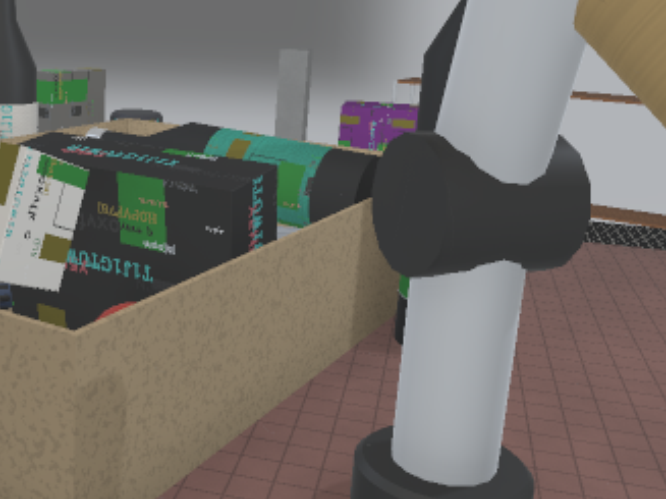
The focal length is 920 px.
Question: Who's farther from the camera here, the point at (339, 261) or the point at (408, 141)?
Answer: point at (339, 261)

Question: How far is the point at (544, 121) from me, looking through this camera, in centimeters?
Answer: 43.8

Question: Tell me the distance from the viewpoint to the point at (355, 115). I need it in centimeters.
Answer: 101.0

